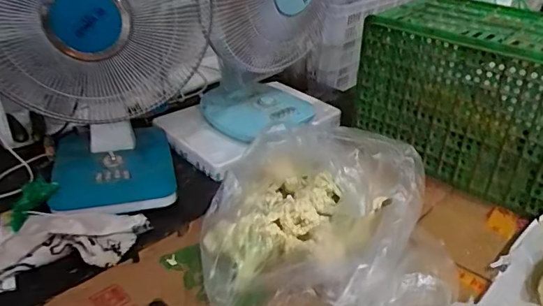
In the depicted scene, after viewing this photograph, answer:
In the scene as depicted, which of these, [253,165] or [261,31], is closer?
[253,165]

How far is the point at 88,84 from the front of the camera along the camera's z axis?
103.2 centimetres

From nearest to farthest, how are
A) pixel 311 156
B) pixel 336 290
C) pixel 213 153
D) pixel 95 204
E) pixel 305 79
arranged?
pixel 336 290
pixel 311 156
pixel 95 204
pixel 213 153
pixel 305 79

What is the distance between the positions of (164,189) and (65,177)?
0.789ft

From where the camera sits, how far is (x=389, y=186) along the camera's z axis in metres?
0.76

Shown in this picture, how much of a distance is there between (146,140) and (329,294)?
64.7 centimetres

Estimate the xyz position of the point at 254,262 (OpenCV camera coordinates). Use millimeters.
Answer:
(-28, 182, 736)

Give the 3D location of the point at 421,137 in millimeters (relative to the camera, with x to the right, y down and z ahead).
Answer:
(357, -37, 1058)

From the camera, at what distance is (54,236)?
0.79m

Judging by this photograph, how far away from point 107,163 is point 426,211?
71.4cm

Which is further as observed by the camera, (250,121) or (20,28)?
(250,121)

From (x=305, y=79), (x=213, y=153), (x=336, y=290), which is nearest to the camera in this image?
(x=336, y=290)

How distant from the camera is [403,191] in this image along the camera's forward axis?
29.22 inches

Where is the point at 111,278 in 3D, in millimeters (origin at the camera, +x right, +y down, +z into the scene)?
(-279, 219, 773)

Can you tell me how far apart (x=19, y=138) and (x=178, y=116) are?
0.41 m

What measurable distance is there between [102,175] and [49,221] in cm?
18.3

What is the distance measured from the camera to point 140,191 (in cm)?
92.9

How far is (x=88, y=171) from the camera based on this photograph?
977 millimetres

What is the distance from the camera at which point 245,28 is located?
96.7 centimetres

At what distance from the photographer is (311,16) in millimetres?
1066

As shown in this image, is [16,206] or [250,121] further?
[250,121]

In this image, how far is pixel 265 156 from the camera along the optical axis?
79.9cm

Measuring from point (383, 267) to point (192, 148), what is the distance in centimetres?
61.6
